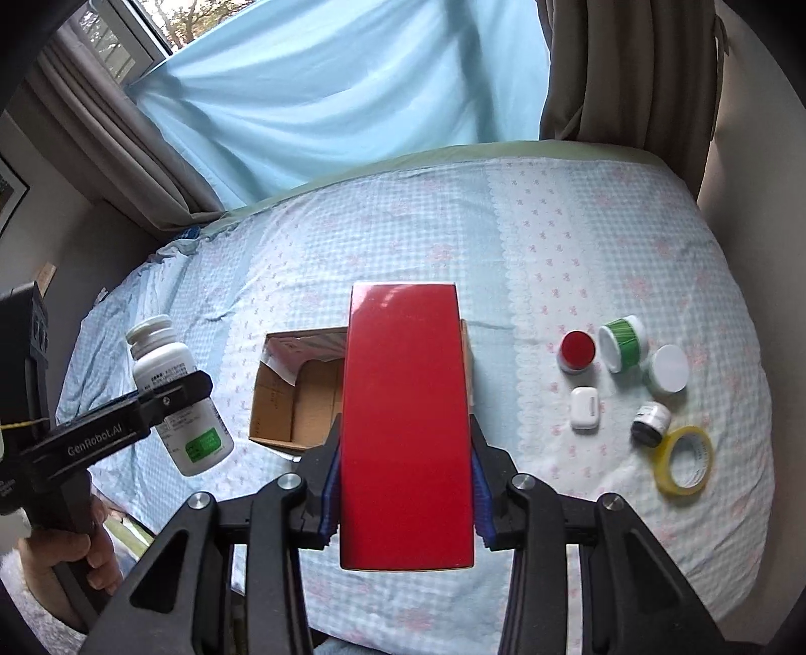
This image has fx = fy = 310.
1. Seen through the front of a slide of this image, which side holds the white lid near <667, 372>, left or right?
Right
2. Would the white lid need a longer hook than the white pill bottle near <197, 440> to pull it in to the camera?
Yes
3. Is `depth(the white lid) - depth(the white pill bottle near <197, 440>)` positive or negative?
Positive
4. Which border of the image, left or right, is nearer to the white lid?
Right
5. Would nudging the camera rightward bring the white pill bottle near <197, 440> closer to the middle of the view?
No
